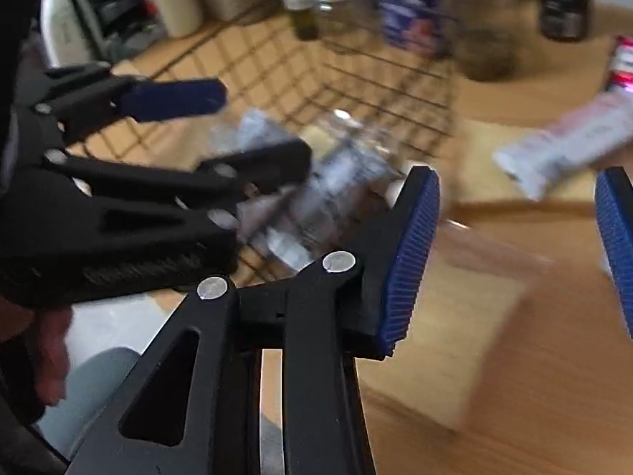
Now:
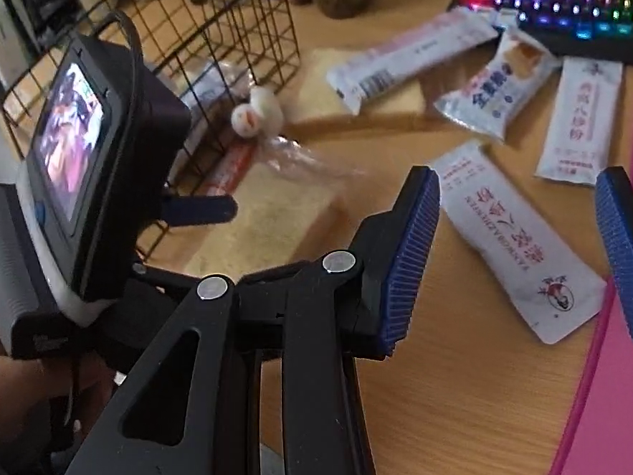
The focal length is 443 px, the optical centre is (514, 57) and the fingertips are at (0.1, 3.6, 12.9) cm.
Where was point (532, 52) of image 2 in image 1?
out of view
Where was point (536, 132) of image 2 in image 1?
out of view
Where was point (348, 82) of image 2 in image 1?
[523, 166]
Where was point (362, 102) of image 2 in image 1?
[544, 190]
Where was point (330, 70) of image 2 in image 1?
[500, 150]
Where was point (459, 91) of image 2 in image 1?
out of view
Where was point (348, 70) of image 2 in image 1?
[524, 153]
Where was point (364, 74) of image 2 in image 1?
[541, 159]
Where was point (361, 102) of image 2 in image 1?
[543, 190]
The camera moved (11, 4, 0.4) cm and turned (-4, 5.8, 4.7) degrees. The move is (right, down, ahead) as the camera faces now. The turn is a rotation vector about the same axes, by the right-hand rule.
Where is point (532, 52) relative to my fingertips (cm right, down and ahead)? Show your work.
Same point in image 1: out of view, so can't triangulate
Estimated depth ≈ 36.4 cm
Right of the camera = (x - centre x) * depth / focal length = (532 - 514) * 36.4 / 443 = 1.5 cm
Down from the camera = (y - centre y) * depth / focal length = (52 - 57) * 36.4 / 443 = -0.4 cm
Offset = (right, down, depth) - fingertips = (1.5, -0.4, 36.4) - (0.1, 3.6, 12.9) = (1.4, -4.0, 23.5) cm
If I closed now, would that point be between the fingertips? no
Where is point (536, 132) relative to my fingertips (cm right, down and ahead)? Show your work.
Same point in image 1: out of view, so can't triangulate
Estimated depth ≈ 32.9 cm
Right of the camera = (x - centre x) * depth / focal length = (536 - 514) * 32.9 / 443 = 1.6 cm
Down from the camera = (y - centre y) * depth / focal length = (132 - 57) * 32.9 / 443 = 5.6 cm
Offset = (right, down, depth) - fingertips = (1.6, 5.6, 32.9) - (0.1, 3.6, 12.9) = (1.5, 2.0, 20.0) cm
If I closed now, would that point be between the fingertips? no
